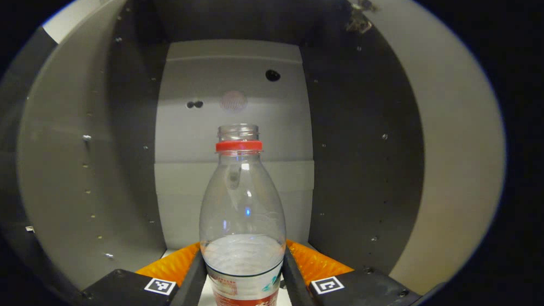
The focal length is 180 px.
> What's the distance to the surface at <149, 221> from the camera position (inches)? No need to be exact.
10 in
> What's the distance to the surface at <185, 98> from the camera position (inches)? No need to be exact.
13 in
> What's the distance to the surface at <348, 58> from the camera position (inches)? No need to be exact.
9 in
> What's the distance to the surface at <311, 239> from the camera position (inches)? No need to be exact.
14 in
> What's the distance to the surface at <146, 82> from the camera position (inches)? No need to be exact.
10 in
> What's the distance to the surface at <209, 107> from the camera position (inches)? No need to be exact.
13 in
